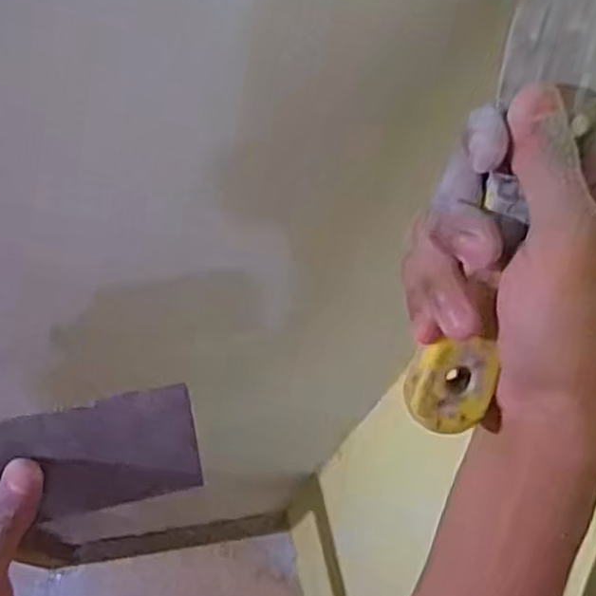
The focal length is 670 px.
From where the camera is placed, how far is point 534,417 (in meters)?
0.27

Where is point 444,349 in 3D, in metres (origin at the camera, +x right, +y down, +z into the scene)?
(0.056, 0.021, 0.270)

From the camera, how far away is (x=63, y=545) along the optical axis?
4.893 ft

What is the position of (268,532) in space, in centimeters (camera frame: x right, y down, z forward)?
(-7.3, 56.4, 156.3)

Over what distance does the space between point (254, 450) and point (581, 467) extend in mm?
1377

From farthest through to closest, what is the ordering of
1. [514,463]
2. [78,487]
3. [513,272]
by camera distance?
1. [78,487]
2. [514,463]
3. [513,272]

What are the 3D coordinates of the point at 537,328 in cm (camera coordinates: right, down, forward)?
(8.3, 1.2, 24.9)

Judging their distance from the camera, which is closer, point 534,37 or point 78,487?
point 534,37

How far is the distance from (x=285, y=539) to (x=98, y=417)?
4.463 ft

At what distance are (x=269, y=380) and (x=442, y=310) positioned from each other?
1.35 meters

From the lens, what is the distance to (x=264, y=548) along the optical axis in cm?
155.7

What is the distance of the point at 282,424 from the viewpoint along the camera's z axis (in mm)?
1584

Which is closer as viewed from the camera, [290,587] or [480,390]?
[480,390]

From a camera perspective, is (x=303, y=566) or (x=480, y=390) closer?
(x=480, y=390)

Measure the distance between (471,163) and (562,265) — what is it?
0.05 meters

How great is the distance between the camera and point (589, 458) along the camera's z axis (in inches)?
10.59

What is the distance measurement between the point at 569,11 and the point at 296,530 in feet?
4.77

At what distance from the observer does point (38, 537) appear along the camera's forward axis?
146.8cm

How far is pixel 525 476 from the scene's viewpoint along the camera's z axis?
281 millimetres

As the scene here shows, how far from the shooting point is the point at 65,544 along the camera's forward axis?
4.895ft

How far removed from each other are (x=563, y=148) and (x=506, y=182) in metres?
0.02

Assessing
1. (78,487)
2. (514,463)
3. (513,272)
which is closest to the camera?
(513,272)

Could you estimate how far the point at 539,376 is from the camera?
254 millimetres
